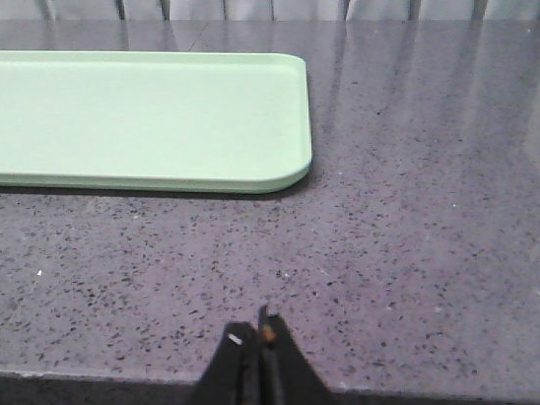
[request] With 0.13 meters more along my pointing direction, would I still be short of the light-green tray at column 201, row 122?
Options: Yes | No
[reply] Yes
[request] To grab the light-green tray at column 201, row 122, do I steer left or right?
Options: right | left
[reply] left
